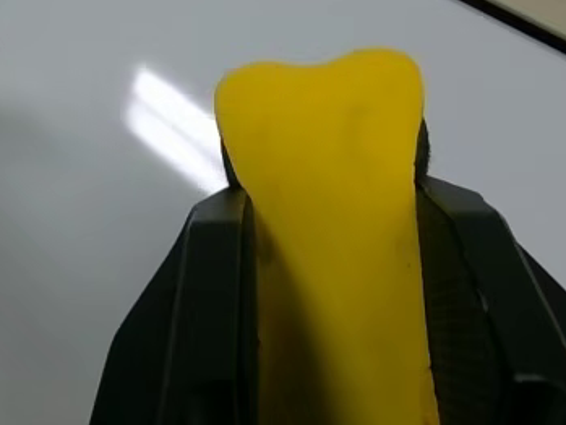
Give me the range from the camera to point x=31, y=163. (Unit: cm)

Its depth is about 17.1 cm.

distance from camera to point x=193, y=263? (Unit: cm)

Maybe 7.7 cm.

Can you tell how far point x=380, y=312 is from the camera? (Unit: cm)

About 8.8 cm.

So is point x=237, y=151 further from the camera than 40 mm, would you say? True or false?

True.

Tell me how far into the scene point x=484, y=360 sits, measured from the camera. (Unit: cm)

Depth: 6.9 cm.

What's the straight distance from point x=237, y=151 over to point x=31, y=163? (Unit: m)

About 0.096 m apart.

